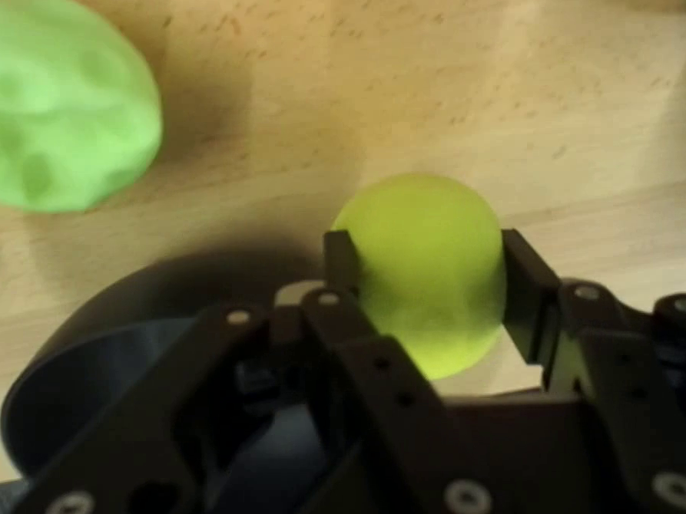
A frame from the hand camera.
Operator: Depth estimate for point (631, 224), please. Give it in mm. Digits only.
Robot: 237
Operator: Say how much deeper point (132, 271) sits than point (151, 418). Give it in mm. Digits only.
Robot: 154
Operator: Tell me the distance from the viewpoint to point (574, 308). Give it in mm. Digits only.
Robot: 117
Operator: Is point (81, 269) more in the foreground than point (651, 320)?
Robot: no
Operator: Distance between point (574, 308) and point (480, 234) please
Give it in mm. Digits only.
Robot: 41
